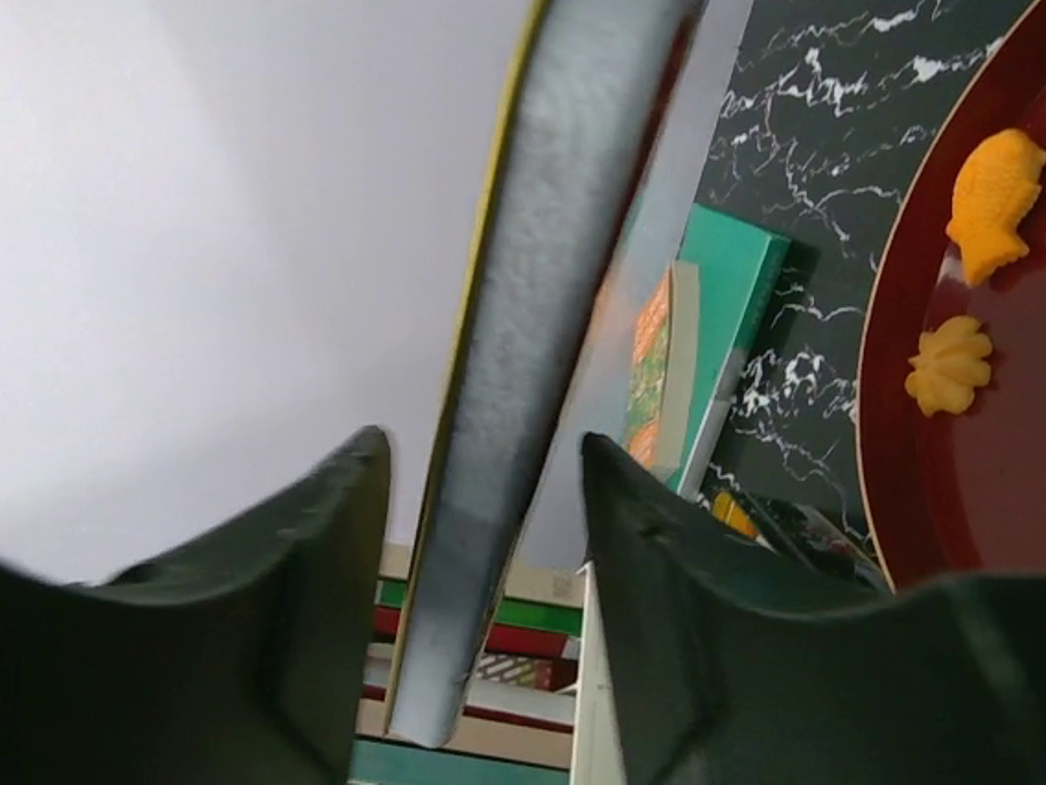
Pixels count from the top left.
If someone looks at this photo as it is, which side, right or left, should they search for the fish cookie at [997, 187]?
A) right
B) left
A
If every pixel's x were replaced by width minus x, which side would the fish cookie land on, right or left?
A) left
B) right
A
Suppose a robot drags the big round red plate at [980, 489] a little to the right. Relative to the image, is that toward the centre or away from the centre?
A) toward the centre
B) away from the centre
B
